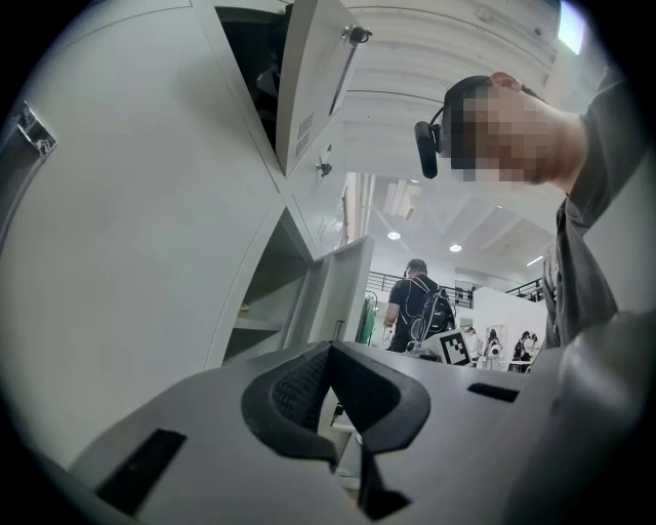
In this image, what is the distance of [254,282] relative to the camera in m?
0.534

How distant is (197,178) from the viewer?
105mm

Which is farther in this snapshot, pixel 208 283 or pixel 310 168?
pixel 310 168

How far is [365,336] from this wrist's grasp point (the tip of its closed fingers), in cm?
205.5

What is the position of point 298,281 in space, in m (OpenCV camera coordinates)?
(-0.096, 0.057, 0.498)

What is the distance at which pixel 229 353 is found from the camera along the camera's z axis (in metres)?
0.442

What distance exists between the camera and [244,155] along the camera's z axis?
5.79 inches

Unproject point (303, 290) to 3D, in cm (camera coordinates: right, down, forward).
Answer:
(-7.4, 8.1, 46.2)

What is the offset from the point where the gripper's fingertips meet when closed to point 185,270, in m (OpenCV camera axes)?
(-0.140, -0.048, 0.003)

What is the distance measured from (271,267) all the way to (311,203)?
0.288 meters

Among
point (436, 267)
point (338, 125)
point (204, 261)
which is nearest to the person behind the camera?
point (204, 261)

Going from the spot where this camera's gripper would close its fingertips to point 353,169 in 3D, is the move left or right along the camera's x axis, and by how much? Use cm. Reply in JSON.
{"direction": "right", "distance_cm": 24.5}

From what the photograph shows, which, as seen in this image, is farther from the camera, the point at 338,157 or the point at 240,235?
the point at 338,157

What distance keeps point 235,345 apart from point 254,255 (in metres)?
0.434

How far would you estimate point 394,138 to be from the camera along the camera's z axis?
121.4 cm

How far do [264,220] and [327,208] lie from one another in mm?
324

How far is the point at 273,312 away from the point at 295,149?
0.454 meters

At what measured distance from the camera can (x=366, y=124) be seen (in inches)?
46.21

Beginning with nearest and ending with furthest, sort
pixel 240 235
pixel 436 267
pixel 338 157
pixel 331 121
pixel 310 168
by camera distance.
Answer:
pixel 240 235 < pixel 310 168 < pixel 331 121 < pixel 338 157 < pixel 436 267

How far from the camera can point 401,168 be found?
51.30 inches

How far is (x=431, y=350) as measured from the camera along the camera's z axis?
203mm

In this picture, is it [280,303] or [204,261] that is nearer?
[204,261]

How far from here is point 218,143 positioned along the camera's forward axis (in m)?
0.111

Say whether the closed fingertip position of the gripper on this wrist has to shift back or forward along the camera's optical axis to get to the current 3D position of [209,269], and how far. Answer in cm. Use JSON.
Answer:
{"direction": "forward", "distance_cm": 3.0}

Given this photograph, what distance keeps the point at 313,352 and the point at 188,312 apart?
0.132m

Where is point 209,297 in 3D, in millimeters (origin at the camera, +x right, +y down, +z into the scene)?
(-130, 37, 144)

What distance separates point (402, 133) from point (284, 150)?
5.370 feet
